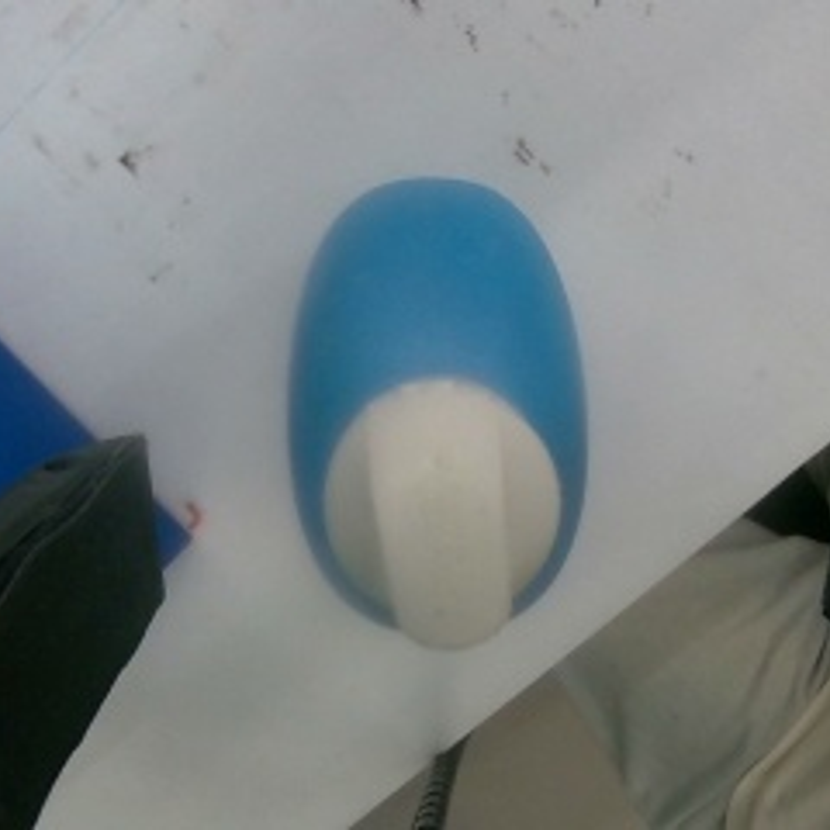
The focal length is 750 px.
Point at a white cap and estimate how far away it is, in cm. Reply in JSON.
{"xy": [444, 496], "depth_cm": 9.3}
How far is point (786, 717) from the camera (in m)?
0.429
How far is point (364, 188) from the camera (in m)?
0.278
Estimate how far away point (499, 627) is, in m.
0.096
